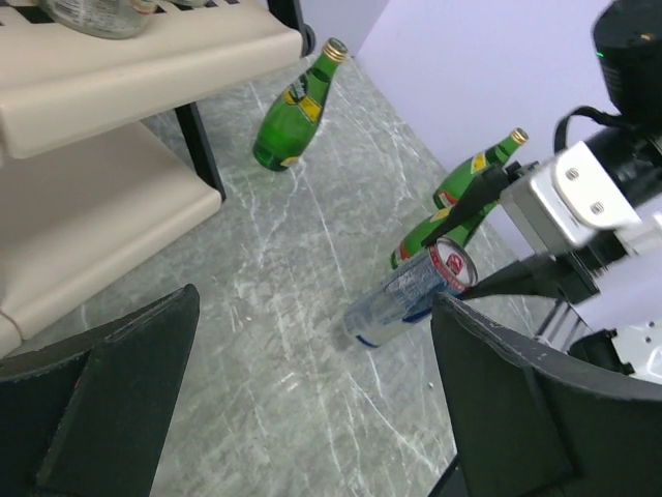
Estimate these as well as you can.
fingertips—the bottle at (291, 123) distance? Report lengths in centimetres. No need to be exact.

40 centimeters.

is the top tier at (72, 85) more right than the gripper fingers

Nope.

What's the distance between the gripper's fingertips and the can at (442, 268)? Report lengths in centimetres. No need to be exact.

21 centimeters.

